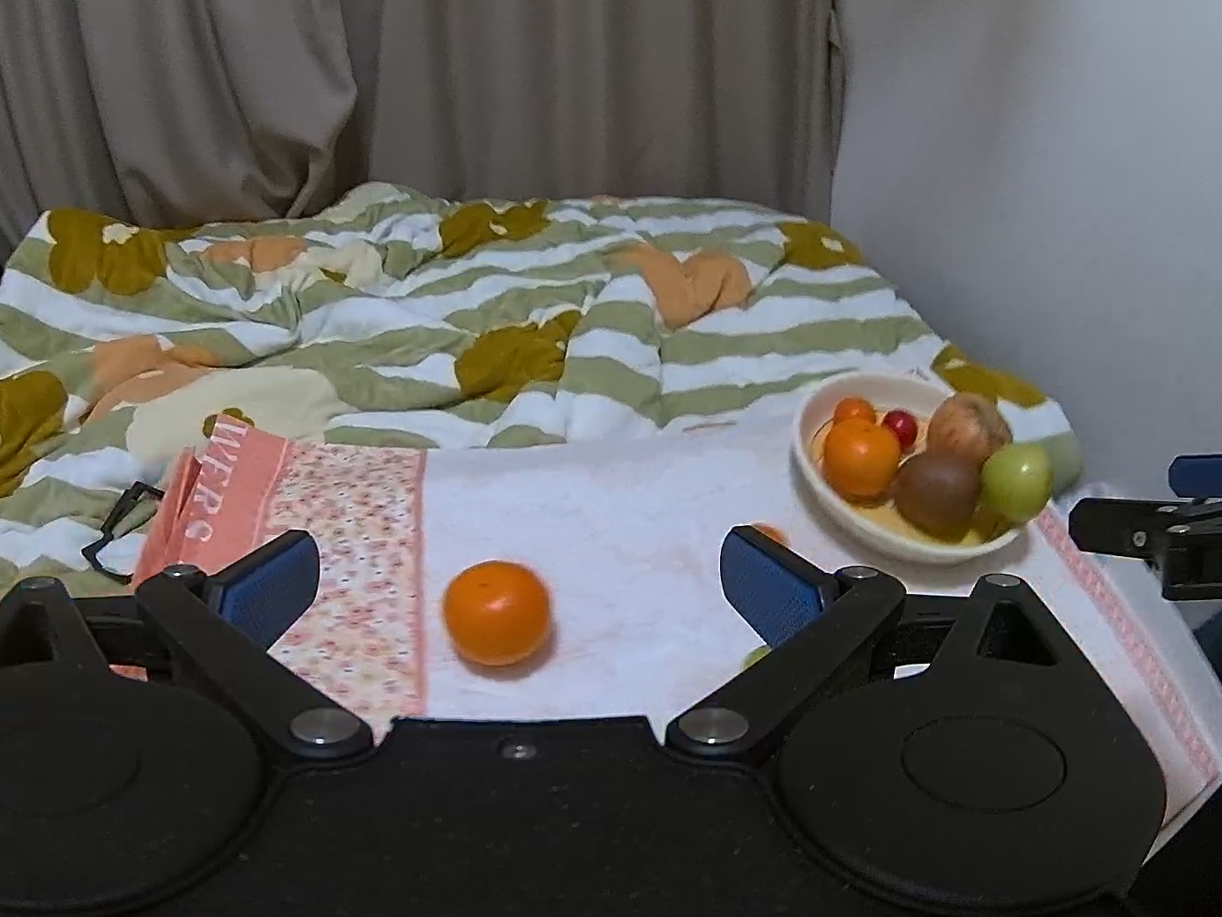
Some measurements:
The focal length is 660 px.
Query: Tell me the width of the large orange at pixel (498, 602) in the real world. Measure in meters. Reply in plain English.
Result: The estimated width of the large orange at pixel (498, 602) is 0.056 meters.
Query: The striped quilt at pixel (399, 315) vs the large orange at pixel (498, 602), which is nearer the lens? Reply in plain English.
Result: Of the two, the striped quilt at pixel (399, 315) and the large orange at pixel (498, 602), the one nearest the camera is the large orange.
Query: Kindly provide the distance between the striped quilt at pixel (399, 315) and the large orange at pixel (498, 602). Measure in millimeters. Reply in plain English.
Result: From the striped quilt at pixel (399, 315) to the large orange at pixel (498, 602) it is 698 millimeters.
